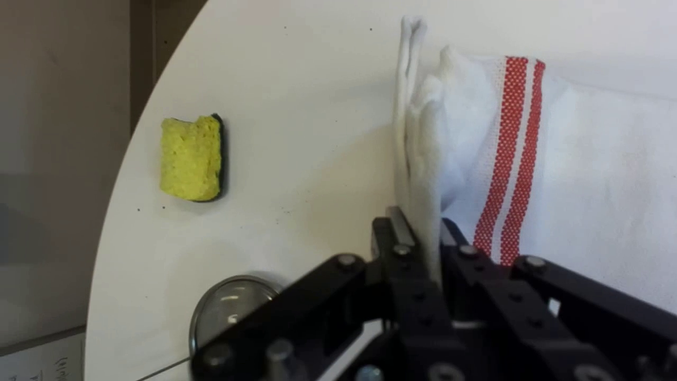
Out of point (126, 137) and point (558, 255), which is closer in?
point (558, 255)
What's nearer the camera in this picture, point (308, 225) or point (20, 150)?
point (308, 225)
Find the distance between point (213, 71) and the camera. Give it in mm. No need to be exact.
332 millimetres
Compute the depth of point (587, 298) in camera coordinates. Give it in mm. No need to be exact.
105 millimetres
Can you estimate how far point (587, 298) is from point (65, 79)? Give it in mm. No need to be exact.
1443 millimetres
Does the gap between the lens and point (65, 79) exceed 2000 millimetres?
no
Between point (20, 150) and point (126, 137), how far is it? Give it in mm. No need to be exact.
345 millimetres
